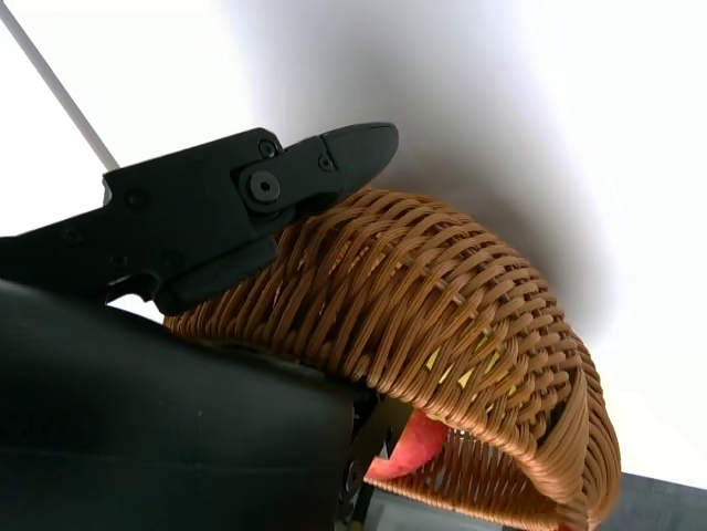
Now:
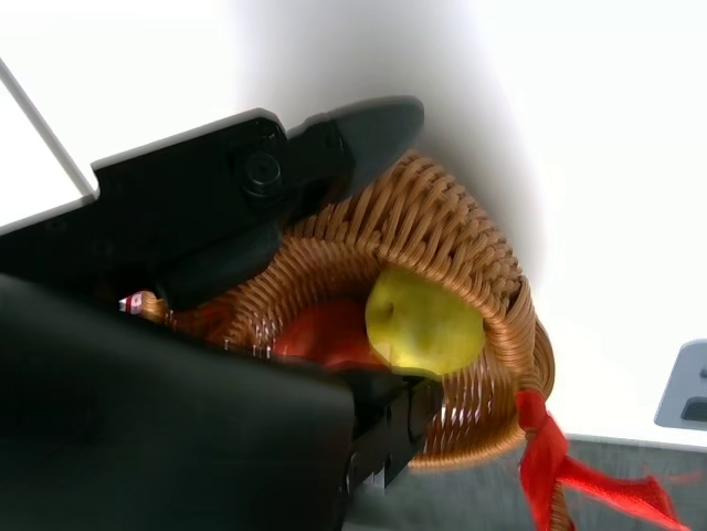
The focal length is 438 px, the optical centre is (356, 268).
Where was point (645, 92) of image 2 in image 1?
out of view
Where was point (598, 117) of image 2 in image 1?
out of view
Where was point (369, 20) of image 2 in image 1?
[456, 33]
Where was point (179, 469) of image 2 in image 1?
on the gripper
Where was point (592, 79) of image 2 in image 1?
out of view
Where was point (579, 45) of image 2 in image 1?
out of view
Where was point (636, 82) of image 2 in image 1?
out of view
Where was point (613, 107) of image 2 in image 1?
out of view
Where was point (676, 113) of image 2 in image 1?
out of view
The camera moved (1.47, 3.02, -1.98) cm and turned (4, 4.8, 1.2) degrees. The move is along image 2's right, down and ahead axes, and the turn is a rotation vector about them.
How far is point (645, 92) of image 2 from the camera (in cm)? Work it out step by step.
Same point in image 1: out of view, so can't triangulate
Depth by eye ≈ 17.2 cm
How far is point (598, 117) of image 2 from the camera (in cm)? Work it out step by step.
Same point in image 1: out of view, so can't triangulate
Depth by eye ≈ 18.3 cm
